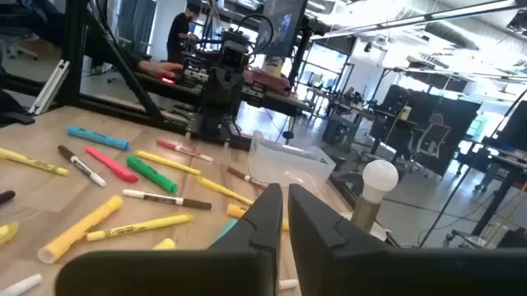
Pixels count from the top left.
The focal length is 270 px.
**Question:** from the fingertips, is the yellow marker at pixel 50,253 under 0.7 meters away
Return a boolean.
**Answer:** true

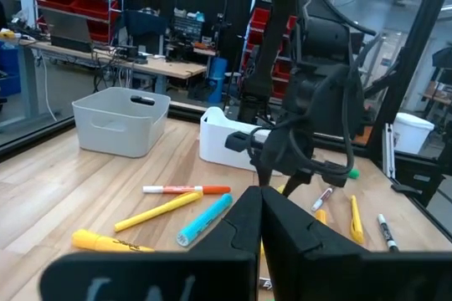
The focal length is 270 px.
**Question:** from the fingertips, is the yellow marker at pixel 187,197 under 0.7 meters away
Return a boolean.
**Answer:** true

